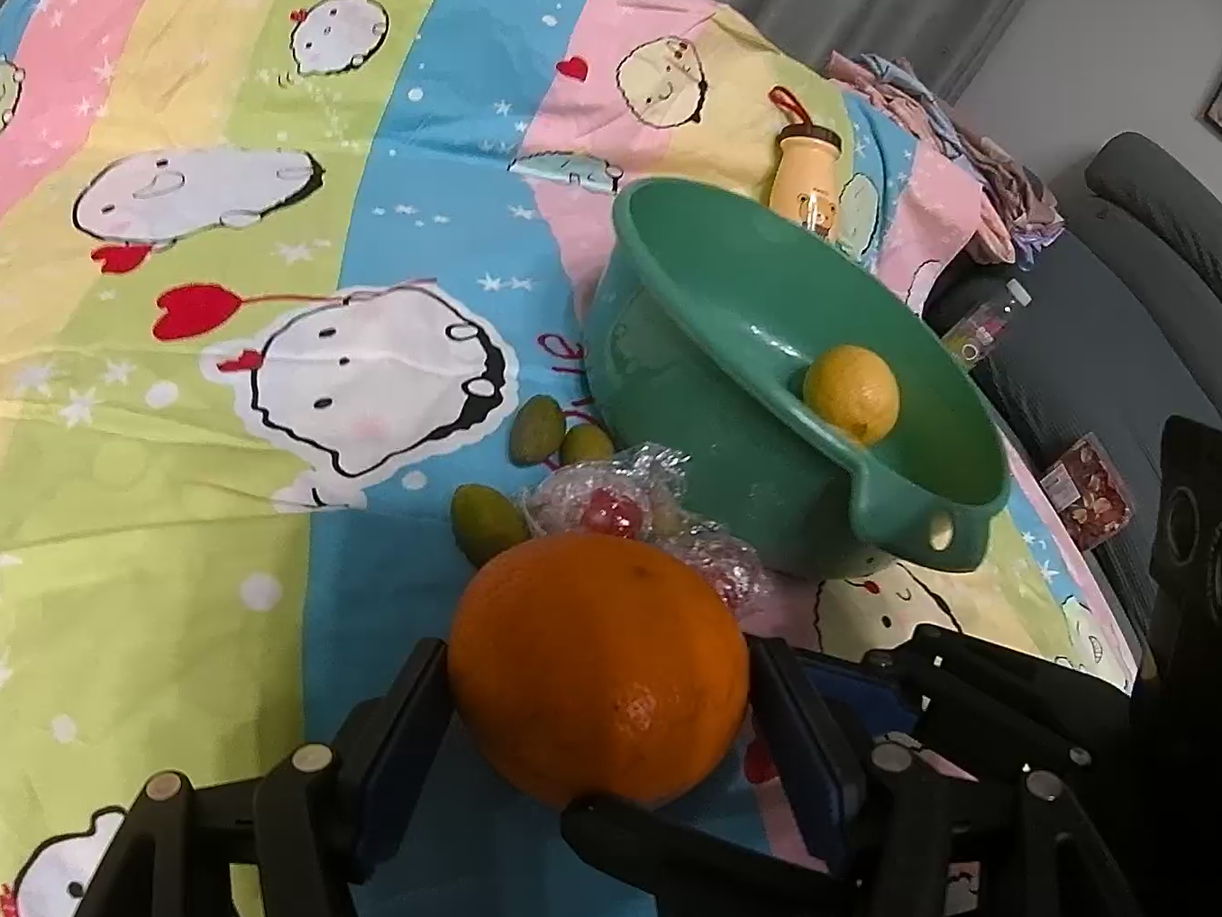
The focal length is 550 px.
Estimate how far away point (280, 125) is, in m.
0.29
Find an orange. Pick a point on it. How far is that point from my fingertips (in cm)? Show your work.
Where the fingertips would meet: at (612, 652), depth ≈ 13.1 cm
Orange: at (597, 664), depth ≈ 8.9 cm
Ahead = object depth − fingertip depth = 8.9 − 13.1 = -4.2 cm
Right of the fingertips ≈ -0.2 cm
Down from the fingertips ≈ -0.9 cm
Distance = √(ahead² + right² + down²) = √((-4.2)² + (-0.2)² + (-0.9)²) = 4.3 cm
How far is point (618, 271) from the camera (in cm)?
18.0
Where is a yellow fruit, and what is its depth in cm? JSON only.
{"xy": [852, 388], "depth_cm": 25.8}
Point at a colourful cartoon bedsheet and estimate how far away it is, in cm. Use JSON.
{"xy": [251, 233], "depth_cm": 20.7}
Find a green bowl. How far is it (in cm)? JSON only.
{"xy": [717, 302], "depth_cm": 29.1}
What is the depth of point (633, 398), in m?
0.18
